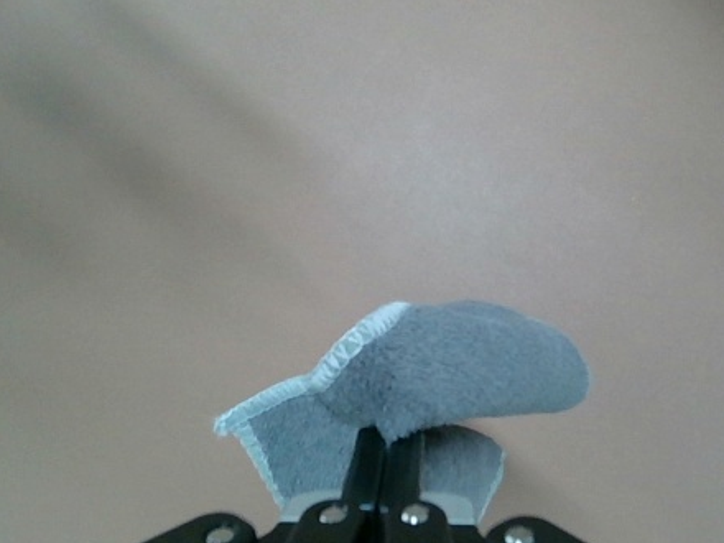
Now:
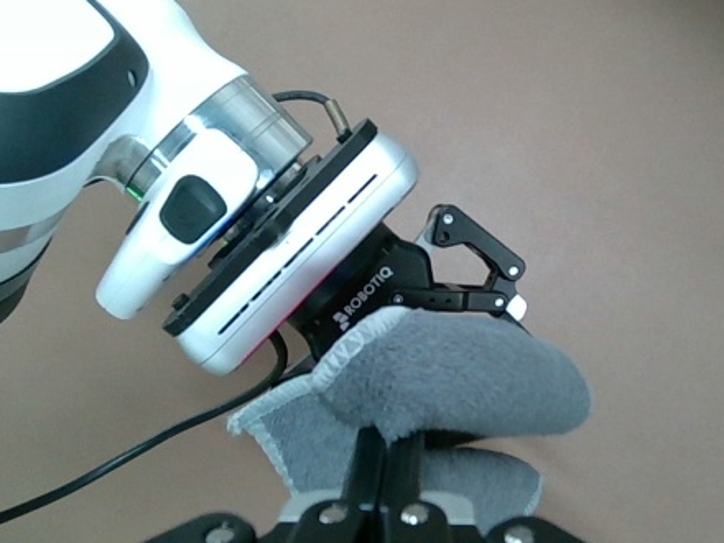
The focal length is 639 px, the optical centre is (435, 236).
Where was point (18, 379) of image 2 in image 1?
out of view
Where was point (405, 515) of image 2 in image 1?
on the gripper
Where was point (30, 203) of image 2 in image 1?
moved
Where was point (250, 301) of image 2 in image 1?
moved
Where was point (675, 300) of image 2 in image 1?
[636, 228]
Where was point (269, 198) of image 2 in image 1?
moved
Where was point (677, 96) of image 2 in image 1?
[644, 30]
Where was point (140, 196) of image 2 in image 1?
moved
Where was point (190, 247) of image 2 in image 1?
moved
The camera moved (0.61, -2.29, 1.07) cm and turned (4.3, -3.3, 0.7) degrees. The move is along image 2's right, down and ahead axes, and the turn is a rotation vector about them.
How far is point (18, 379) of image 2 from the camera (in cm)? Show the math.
Same point in image 1: out of view, so can't triangulate
Depth ≈ 58.0 cm
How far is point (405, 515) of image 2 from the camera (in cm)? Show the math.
Same point in image 1: it moves with the camera, so can't triangulate
Depth ≈ 11.6 cm
